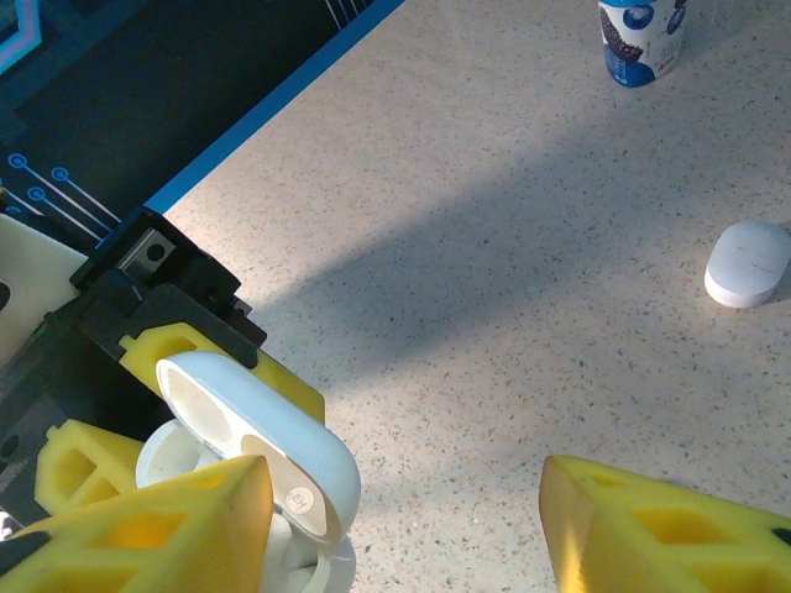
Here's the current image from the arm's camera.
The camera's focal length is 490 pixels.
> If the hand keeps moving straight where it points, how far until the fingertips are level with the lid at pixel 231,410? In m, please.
0.01 meters
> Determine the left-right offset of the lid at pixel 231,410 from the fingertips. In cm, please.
left 4 centimeters
